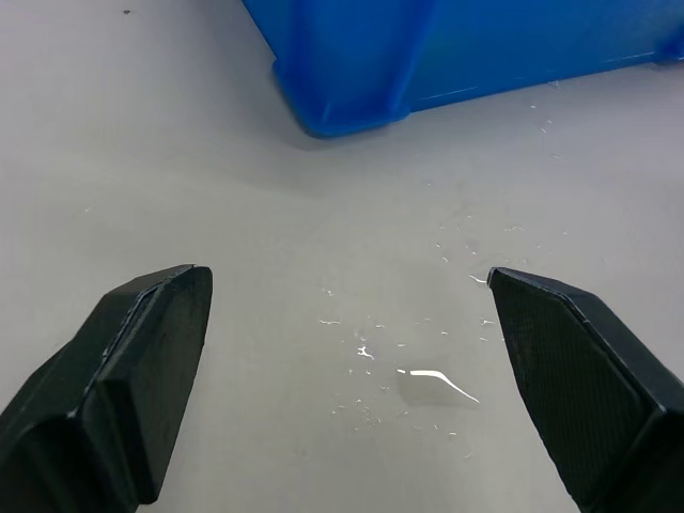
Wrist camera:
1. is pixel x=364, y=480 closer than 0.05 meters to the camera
no
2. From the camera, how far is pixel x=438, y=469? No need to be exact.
Around 0.11 meters.
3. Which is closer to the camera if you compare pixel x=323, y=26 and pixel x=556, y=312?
Pixel x=556, y=312 is the nearer one.
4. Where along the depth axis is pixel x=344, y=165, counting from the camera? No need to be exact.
Maybe 0.17 meters.
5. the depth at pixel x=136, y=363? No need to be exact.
That's 0.06 meters.
